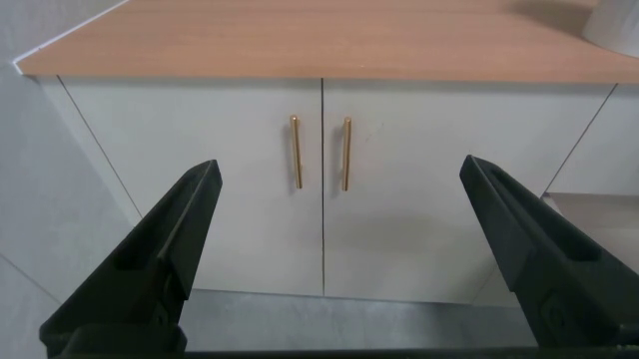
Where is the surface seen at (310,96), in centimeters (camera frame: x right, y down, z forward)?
(-0.9, -11.7, 43.6)

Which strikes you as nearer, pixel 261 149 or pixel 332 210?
pixel 261 149

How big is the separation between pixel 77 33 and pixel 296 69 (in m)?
0.336

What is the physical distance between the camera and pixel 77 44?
44.7 centimetres

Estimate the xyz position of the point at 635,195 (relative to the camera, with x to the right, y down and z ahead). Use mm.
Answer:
(547, 19, 555)

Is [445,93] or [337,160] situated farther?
[337,160]

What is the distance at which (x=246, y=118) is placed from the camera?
464mm

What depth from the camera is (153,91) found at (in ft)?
1.442

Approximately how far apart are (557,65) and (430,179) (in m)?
0.227

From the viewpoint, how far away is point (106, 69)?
1.361ft

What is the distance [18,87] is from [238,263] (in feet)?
1.581

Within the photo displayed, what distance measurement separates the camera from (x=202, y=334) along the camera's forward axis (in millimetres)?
852

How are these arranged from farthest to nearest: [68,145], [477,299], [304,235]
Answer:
[477,299], [304,235], [68,145]

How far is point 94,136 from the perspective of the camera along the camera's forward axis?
0.496 meters

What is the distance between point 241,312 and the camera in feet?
2.931

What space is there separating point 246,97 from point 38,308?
417 millimetres

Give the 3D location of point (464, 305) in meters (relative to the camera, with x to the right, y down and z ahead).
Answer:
(0.416, 0.340, 0.914)

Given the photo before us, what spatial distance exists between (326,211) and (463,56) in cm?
33.3

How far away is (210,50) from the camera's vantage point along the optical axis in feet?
1.405

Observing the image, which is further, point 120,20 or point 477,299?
point 477,299

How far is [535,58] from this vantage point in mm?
406

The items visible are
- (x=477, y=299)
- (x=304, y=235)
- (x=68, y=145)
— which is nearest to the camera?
(x=68, y=145)

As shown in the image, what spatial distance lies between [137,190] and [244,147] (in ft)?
0.759
